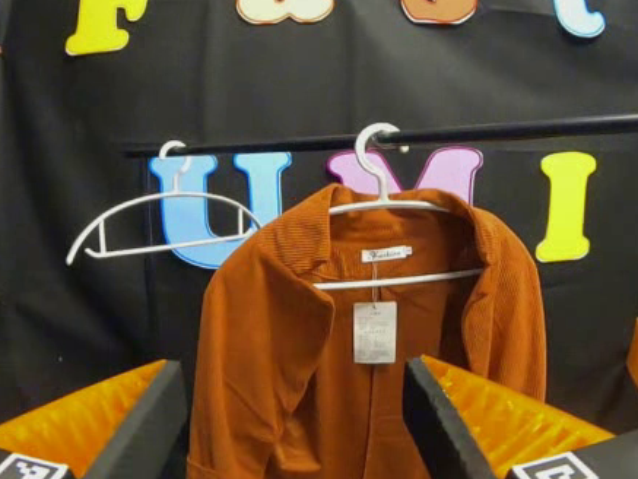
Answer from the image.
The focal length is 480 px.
<question>Depth ordering question: the point at (175, 324) in front of the point at (365, 146) relative to the camera?</question>
<answer>nope</answer>
<question>How far away does the point at (397, 183) sit from the point where this was shot? Answer in a sentence.</question>
<answer>The camera is separated from the point at (397, 183) by 41.2 inches.</answer>
<question>Find the depth of the point at (156, 187). Answer in a sentence.</question>
<answer>The depth of the point at (156, 187) is 41.1 inches.</answer>
<question>From the camera's viewpoint, is the point at (193, 450) closer in than the point at (621, 105)?</question>
<answer>yep</answer>
